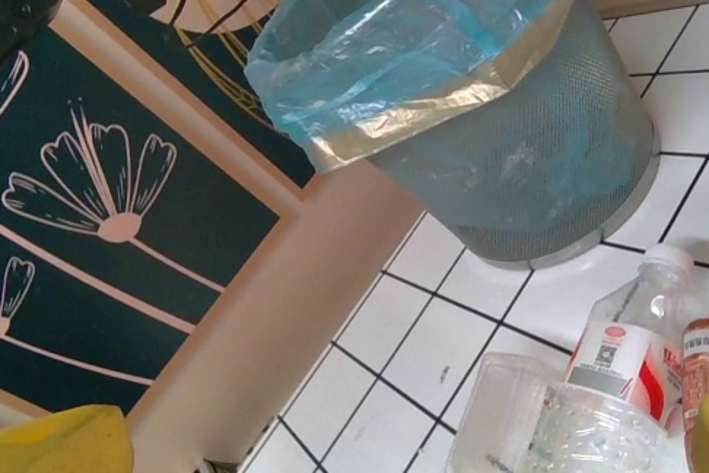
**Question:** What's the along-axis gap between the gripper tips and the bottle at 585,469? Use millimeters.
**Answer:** 188 millimeters

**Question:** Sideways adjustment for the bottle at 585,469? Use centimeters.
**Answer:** Right: 11.9 centimeters

